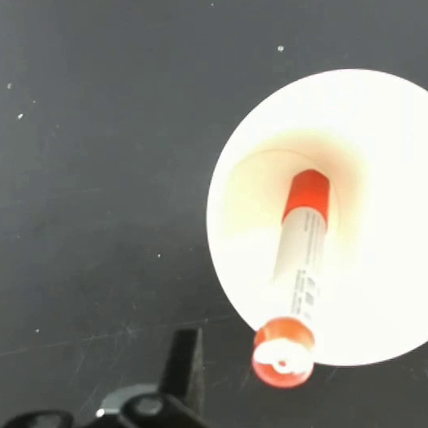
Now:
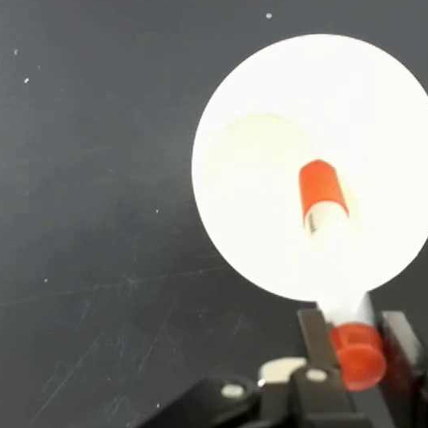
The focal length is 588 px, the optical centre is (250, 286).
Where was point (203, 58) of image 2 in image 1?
[210, 91]
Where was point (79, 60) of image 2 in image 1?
[77, 93]
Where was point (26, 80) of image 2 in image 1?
[18, 114]
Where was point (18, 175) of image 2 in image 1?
[8, 216]
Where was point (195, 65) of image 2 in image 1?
[202, 98]
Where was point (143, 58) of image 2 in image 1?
[146, 91]
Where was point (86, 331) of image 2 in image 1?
[79, 385]
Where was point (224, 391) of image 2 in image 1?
on the gripper
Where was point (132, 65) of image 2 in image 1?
[134, 98]
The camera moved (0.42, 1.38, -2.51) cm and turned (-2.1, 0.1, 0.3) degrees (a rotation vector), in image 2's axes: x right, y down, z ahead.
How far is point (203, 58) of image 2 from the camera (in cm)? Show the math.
In image 1: (210, 91)
Lens distortion: small
With the camera's turn undone = (210, 91) rotated by (2.1, -0.1, -0.3) degrees = (207, 67)
Shift in y = 67 - 58 = 9 px, too small to triangulate
Depth by eye: about 29.0 cm
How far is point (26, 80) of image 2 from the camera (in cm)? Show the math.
In image 1: (18, 114)
Lens distortion: small
With the camera's turn undone = (18, 114) rotated by (2.1, -0.1, -0.3) degrees = (13, 91)
Shift in x = 13 - 26 = -13 px
Pixels from centre = 13 - 250 = -237 px
Depth = (focal length * move right - pixels from centre * move ahead) / shift = (588 * 0.42 - (-237) * (-2.51)) / (-13) = (246.96 - 594.87) / (-13) = -347.91 / (-13) = 26.8 cm
